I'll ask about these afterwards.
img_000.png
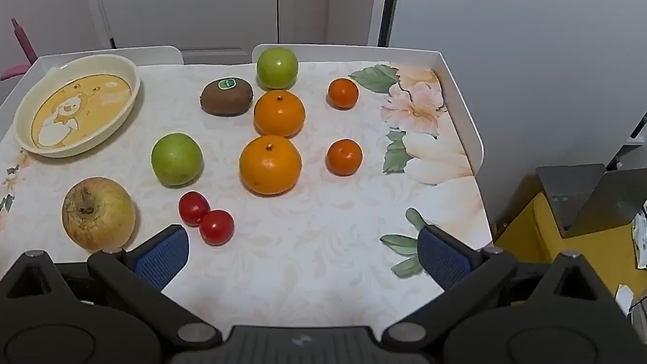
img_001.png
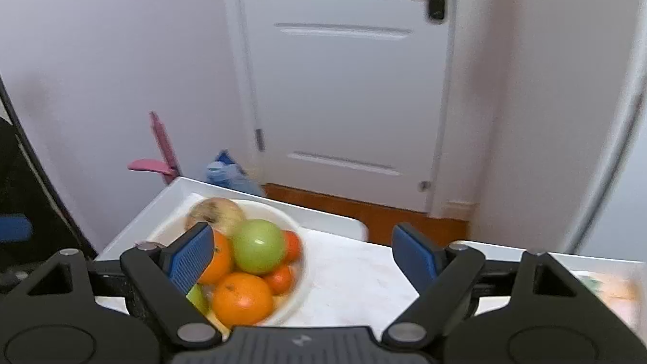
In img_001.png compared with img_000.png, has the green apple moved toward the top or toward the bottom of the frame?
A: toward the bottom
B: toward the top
A
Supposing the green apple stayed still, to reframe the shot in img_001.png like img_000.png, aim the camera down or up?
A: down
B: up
A
